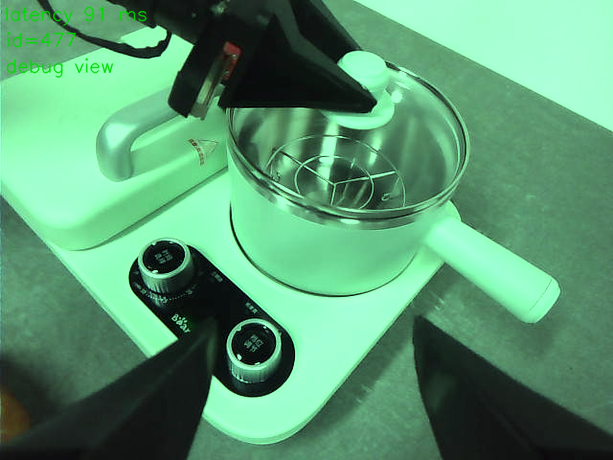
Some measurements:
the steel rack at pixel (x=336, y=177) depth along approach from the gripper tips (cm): 22.7
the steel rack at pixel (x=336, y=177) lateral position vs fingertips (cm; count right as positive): 1.7
